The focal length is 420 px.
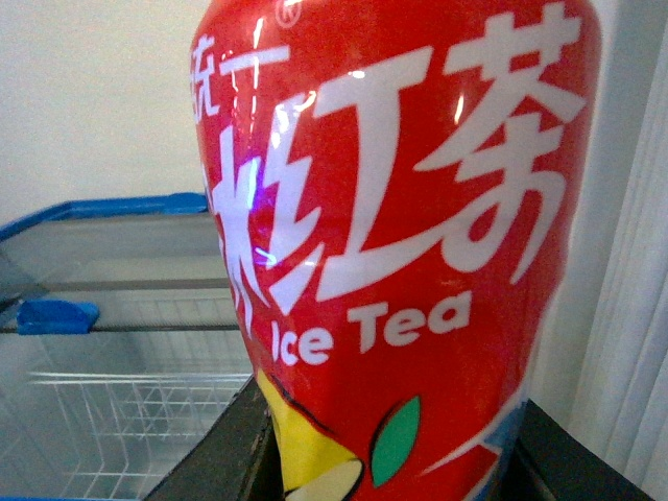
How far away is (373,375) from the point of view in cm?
6.2

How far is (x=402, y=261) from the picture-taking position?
6.0cm

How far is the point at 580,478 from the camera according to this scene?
0.201 ft

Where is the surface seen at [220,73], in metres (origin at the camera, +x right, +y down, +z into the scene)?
(-0.018, -0.029, 0.065)

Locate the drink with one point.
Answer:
(397, 240)

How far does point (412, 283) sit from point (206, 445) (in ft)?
0.14

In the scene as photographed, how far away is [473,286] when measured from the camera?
0.202ft

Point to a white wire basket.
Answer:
[137,419]

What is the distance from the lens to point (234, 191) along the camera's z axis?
0.07m

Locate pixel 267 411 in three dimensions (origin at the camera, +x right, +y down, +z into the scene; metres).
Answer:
(-0.012, 0.027, 0.072)

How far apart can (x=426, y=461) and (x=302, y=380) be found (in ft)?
0.08

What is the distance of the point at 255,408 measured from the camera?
0.07 meters

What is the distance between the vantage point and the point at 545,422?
72 millimetres

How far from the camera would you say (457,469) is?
6.5 cm
